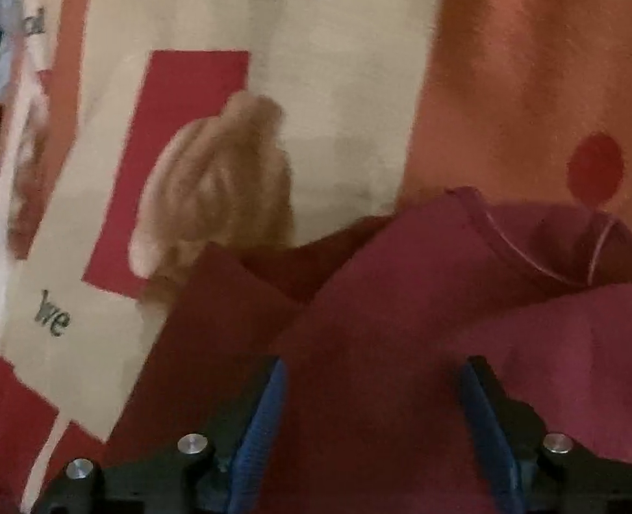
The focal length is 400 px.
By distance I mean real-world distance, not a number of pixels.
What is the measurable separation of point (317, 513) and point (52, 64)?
0.358m

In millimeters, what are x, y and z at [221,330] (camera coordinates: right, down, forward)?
(-41, 31, 165)

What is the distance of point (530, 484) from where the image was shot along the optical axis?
62mm

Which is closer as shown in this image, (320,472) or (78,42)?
(320,472)

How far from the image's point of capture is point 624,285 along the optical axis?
112mm

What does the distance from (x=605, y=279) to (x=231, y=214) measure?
19.0cm

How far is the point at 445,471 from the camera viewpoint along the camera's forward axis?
0.318 ft

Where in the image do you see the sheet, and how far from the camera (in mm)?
[363, 64], 171 mm

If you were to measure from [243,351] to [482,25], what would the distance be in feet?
0.560

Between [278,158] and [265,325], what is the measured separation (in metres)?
0.088

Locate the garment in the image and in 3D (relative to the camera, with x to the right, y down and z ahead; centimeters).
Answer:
(558,388), at (7.4, 4.1, 10.2)

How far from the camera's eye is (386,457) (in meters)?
0.105

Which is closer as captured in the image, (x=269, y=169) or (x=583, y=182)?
(x=583, y=182)

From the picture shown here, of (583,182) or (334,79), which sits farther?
(334,79)

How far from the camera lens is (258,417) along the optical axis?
9.3 centimetres

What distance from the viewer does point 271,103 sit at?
19.4 cm

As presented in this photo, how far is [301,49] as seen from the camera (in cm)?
17.8

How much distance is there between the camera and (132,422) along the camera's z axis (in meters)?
0.151

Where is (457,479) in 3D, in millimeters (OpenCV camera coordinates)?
(38, 63, 95)
